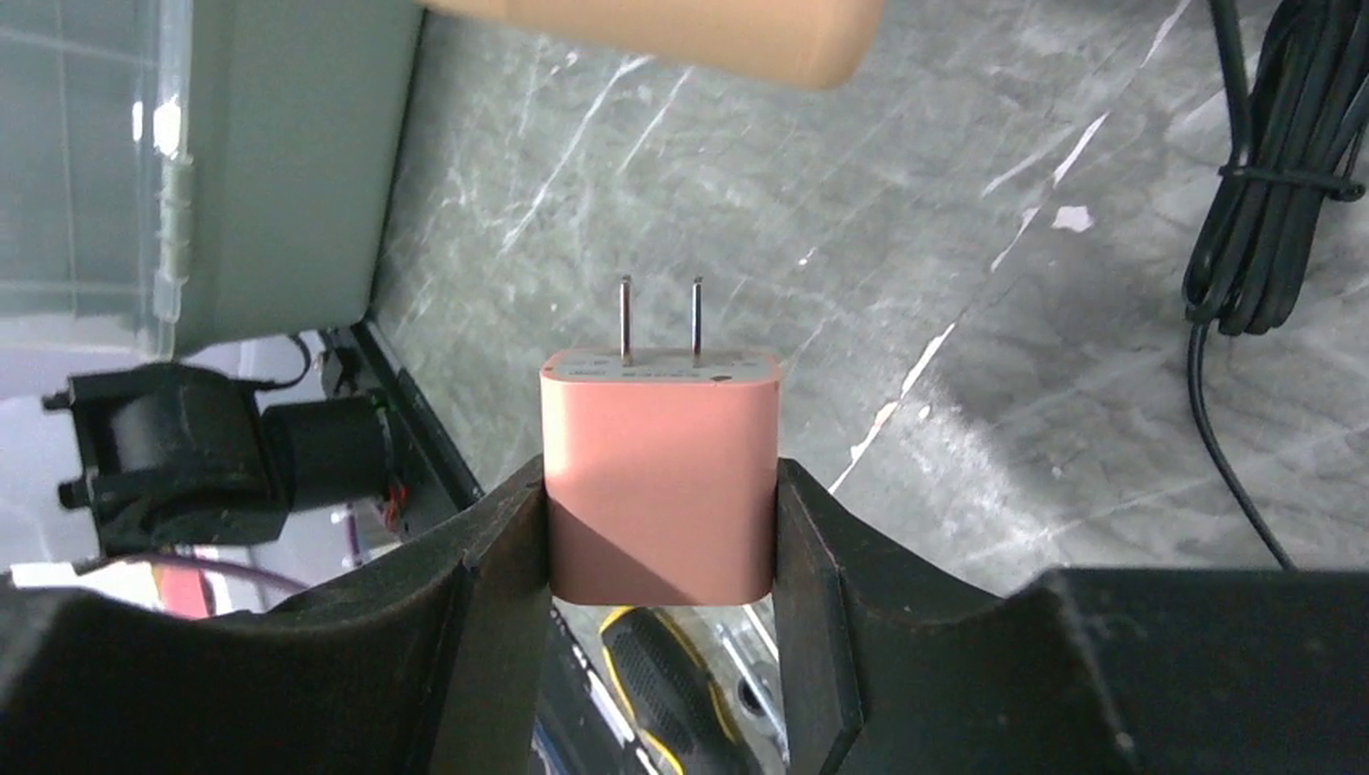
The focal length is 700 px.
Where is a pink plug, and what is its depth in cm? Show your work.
Location: (662, 475)
Endpoints: (543, 440), (777, 440)
Size in pixels = 777 - 543 = 234 px
Physical size ~ 4.1 cm
Distance from the camera = focal length * physical size / size in pixels = 700 * 4.1 / 234 = 12.3 cm
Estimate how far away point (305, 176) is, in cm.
35.9
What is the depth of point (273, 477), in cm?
35.6
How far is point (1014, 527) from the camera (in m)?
0.178
